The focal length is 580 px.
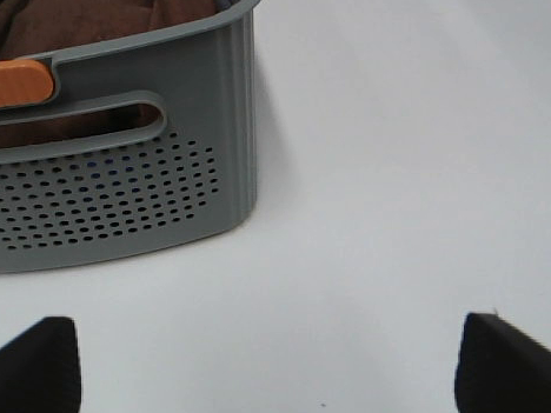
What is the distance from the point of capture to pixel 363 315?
0.41m

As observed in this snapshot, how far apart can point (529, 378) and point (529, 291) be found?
35.4 cm

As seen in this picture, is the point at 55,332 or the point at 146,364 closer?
the point at 55,332

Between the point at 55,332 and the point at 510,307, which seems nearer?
the point at 55,332

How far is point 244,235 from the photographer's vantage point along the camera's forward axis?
17.85 inches

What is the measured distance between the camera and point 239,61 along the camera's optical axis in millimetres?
326

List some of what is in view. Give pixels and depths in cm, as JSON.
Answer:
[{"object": "dark reddish-brown towel", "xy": [87, 7], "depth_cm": 41.7}, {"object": "grey perforated basket", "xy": [94, 182], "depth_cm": 36.1}]

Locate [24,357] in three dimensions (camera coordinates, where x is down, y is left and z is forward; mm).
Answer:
(25, 41, 96)

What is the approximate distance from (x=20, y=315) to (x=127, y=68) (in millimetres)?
213

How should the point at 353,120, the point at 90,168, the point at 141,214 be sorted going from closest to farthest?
the point at 90,168 < the point at 141,214 < the point at 353,120

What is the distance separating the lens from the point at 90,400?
14.57 inches

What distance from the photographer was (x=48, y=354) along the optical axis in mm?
102

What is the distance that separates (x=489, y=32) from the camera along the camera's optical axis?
629 millimetres

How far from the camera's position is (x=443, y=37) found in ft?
2.05

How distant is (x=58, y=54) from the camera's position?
28.1 centimetres

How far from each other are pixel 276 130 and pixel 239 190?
0.13 metres

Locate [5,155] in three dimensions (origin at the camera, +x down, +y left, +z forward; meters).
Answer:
(-0.029, 0.152, 0.327)

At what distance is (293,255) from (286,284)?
0.085ft
